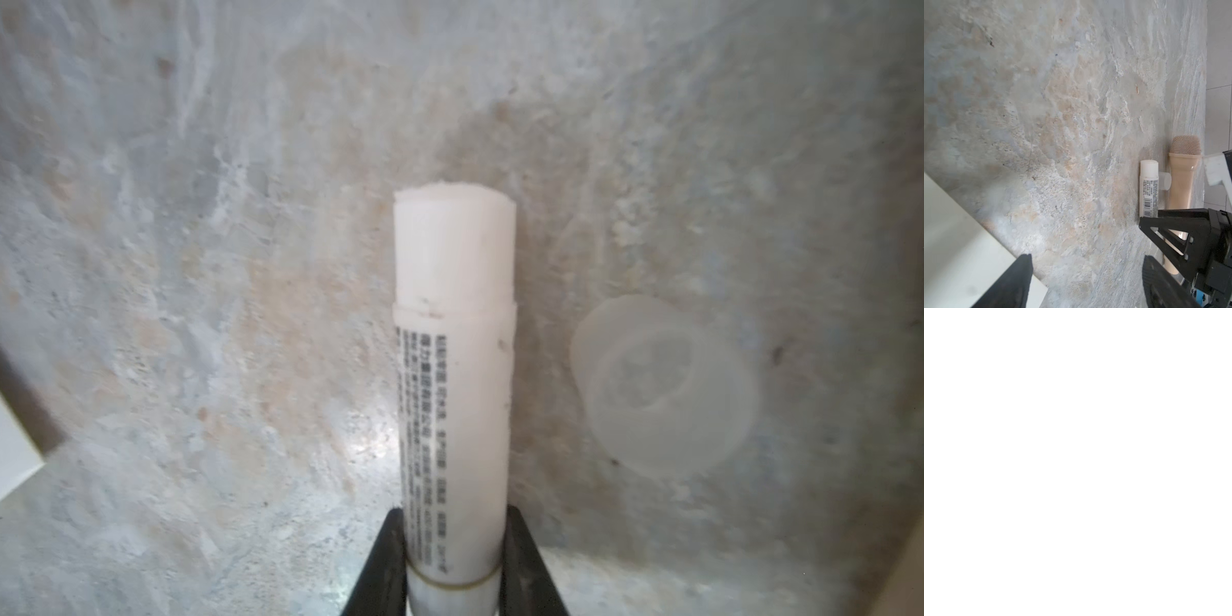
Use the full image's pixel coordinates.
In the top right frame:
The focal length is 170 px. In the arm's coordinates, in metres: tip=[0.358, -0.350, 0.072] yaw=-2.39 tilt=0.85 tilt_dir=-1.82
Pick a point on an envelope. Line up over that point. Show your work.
Envelope: at (930, 240)
Spot straight below the gripper: (1033, 229)
Gap right in the picture ≈ -0.061 m
Gap up in the picture ≈ 0.011 m, after correcting for the viewing angle (in raw pixels, the point is below the landing spot)
Picture right, in the arm's axes = (cos(yaw), sin(yaw)) = (cos(-2.39), sin(-2.39)) = (-0.731, -0.683)
Picture up, in the arm's axes = (-sin(yaw), cos(yaw)) = (0.683, -0.731)
Move = gap right * picture right + gap up * picture up = -0.061 * (-0.731, -0.683) + 0.011 * (0.683, -0.731) = (0.052, 0.034) m
Target = tip + move = (0.358, -0.350) + (0.052, 0.034) = (0.410, -0.316) m
Length of the move = sqrt(0.052^2 + 0.034^2) = 0.062 m
Already lined up (within 0.02 m)? 0.062 >= 0.02, so no
